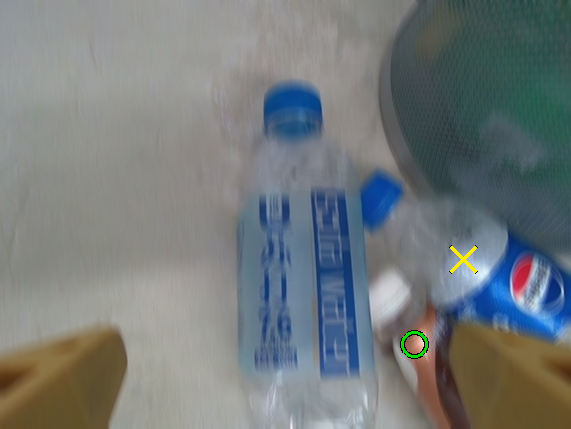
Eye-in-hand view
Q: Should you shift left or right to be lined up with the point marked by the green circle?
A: Right.
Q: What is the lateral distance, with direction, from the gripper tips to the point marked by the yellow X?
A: Right 9.1cm.
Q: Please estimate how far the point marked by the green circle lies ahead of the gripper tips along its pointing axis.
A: About 5.3cm.
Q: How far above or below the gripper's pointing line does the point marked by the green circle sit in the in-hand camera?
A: Down 5.9cm.
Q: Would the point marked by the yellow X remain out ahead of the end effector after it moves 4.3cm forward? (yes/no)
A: Yes.
